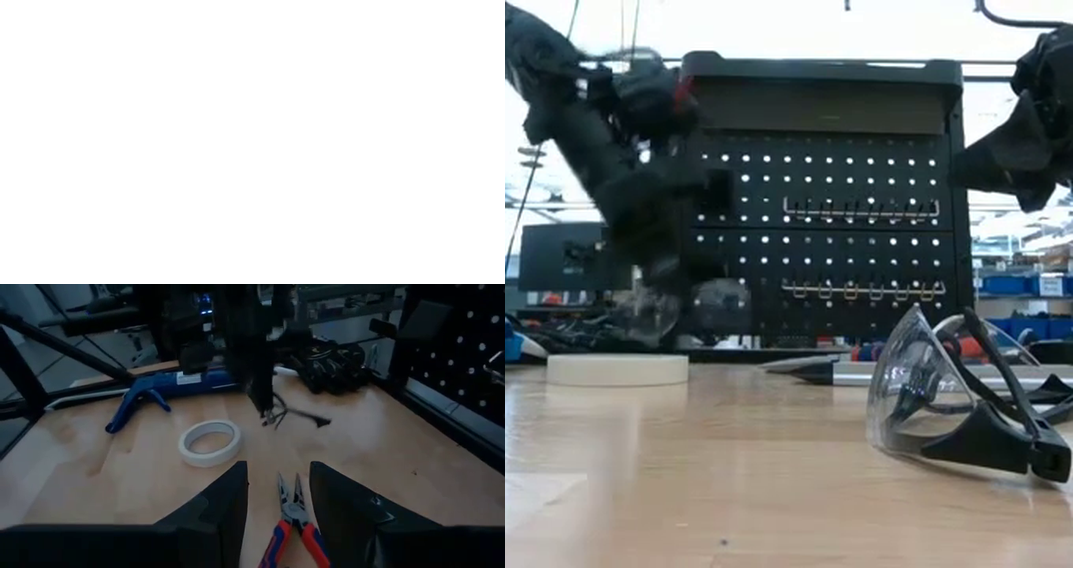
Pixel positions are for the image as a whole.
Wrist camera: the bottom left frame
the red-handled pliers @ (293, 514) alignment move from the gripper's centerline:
3.1 cm to the right, then 12.9 cm down
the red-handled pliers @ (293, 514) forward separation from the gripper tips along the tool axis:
12.8 cm
